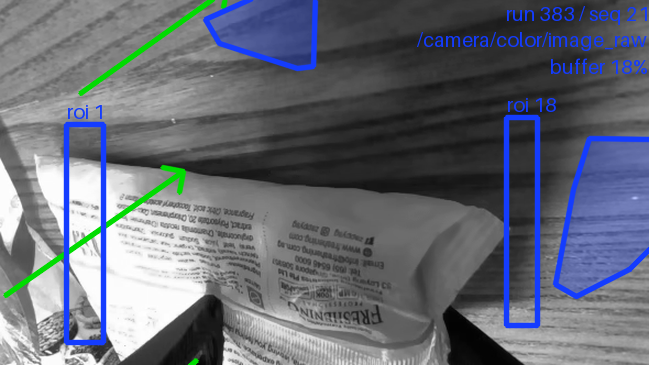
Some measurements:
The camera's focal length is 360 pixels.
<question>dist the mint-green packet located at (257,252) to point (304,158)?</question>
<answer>0.025 metres.</answer>
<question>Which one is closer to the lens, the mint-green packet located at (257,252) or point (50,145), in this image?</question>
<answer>The mint-green packet located at (257,252).</answer>
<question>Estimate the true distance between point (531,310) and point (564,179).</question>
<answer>0.036 metres.</answer>
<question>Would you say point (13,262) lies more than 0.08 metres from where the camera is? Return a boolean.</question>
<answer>True</answer>
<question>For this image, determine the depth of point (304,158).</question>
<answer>0.089 metres.</answer>
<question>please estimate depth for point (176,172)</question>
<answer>0.097 metres.</answer>
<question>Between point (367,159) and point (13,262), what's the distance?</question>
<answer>0.142 metres.</answer>
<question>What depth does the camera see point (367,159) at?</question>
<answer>0.084 metres.</answer>
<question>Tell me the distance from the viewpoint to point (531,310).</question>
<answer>0.087 metres.</answer>
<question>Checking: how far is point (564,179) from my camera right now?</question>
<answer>0.071 metres.</answer>
